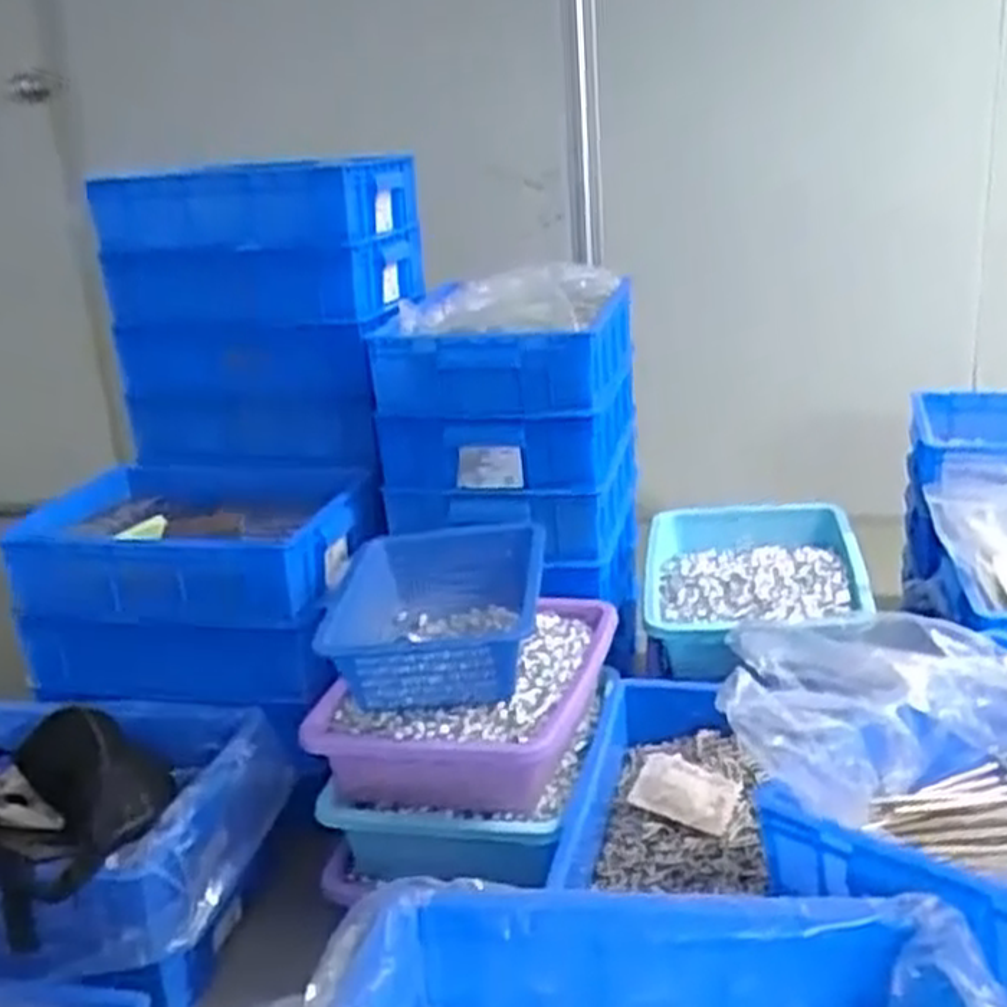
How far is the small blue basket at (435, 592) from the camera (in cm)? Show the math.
Edges: (318, 627), (535, 627)
True span ≈ 25.3 cm
Span in pixels = 535 - 318 = 217 px
Focal length ≈ 1070 px
Distance from the camera = focal length * true span / span in pixels = 1070 * 25.3 / 217 = 124.8 cm
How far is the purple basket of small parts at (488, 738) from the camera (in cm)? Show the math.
Edges: (300, 745), (616, 618)
True span ≈ 40.6 cm
Span in pixels = sqrt((616 - 300)^2 + (745 - 618)^2) = 341 px
Distance from the camera = focal length * true span / span in pixels = 1070 * 40.6 / 341 = 127.4 cm
